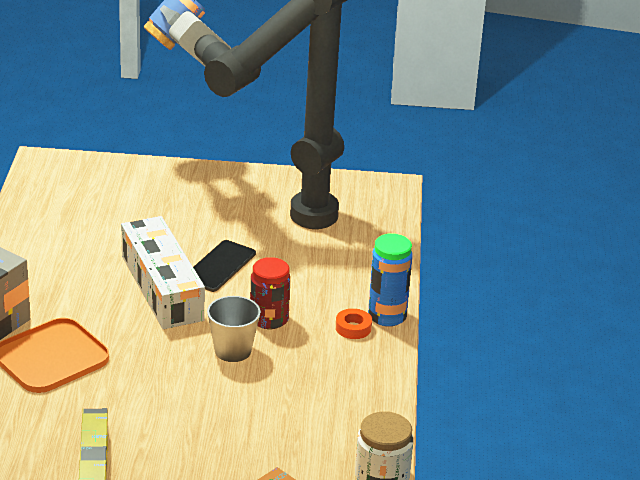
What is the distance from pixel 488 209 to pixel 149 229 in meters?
2.016

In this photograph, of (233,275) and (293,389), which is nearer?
(293,389)

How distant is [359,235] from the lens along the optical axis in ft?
9.911

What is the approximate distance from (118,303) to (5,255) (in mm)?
216

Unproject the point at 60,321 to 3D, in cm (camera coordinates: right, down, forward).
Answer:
(-42.4, 13.3, 275.8)

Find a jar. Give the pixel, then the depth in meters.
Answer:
[384,447], 2.409 meters

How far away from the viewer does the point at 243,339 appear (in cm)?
266.9

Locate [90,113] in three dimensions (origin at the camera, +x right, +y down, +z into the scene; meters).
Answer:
(-0.692, -0.382, 5.091)

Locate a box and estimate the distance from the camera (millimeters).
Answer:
(163, 272), 2776 millimeters

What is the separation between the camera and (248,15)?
5.690 meters

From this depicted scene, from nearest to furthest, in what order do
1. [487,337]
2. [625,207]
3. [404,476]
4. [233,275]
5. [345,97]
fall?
1. [404,476]
2. [233,275]
3. [487,337]
4. [625,207]
5. [345,97]

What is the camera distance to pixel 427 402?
4.018 meters

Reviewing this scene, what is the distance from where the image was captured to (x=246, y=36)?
556.1cm

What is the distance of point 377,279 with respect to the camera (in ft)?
9.018

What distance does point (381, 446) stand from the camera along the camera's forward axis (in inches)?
94.84

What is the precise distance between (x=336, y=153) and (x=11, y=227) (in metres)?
0.591

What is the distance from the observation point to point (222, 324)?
8.691ft

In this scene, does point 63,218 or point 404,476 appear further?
point 63,218

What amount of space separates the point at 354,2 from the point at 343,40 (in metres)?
0.293
